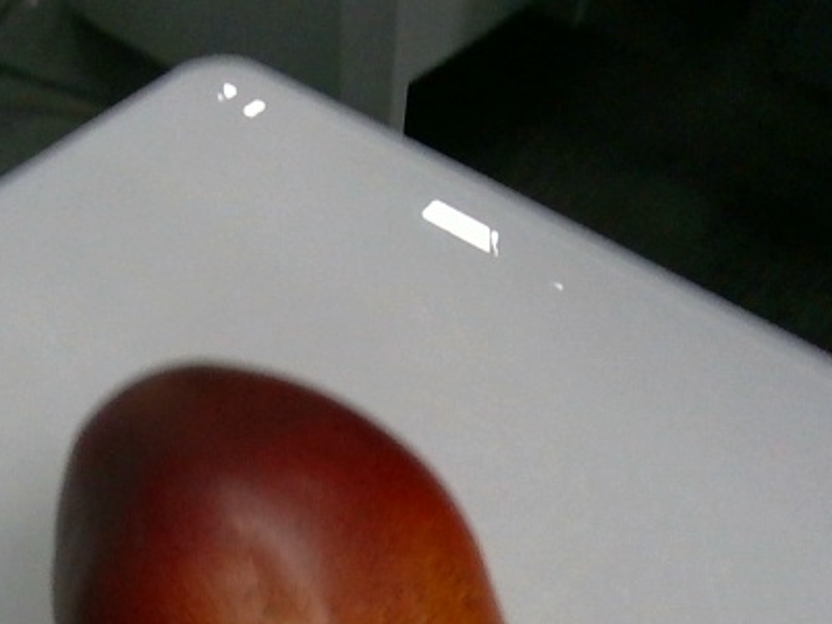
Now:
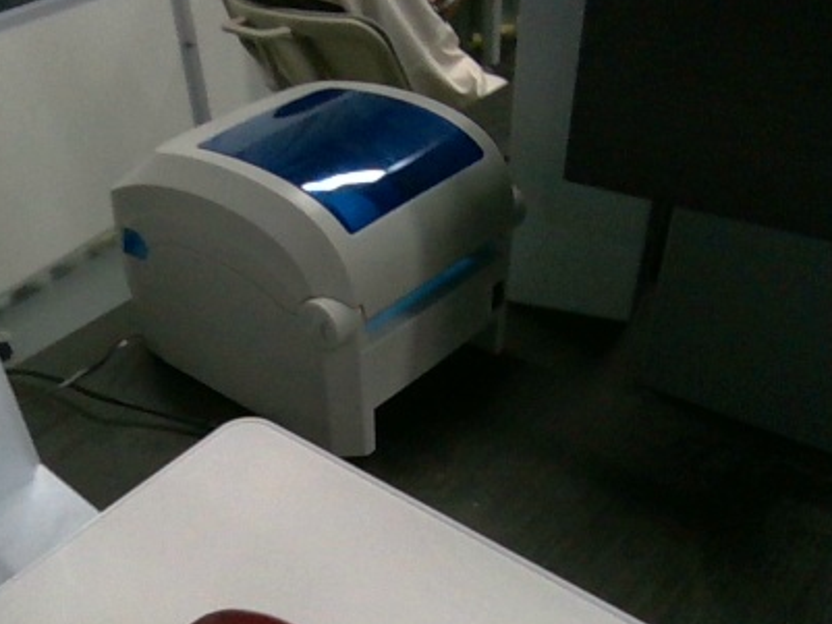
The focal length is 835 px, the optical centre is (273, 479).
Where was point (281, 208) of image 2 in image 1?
out of view
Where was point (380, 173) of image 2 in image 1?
out of view
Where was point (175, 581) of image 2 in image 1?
[90, 323]
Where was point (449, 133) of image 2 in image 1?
out of view
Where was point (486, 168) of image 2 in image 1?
out of view
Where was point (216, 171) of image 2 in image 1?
out of view
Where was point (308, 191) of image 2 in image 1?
out of view
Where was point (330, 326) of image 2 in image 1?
out of view
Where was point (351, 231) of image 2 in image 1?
out of view
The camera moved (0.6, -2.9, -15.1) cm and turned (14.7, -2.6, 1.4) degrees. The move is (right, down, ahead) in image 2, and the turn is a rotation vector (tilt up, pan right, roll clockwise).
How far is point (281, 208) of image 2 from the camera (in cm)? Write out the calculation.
Match in image 1: out of view, so can't triangulate
Depth by eye ≈ 44.7 cm
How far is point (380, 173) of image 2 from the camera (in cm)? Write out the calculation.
Match in image 1: out of view, so can't triangulate
Depth by eye ≈ 48.4 cm
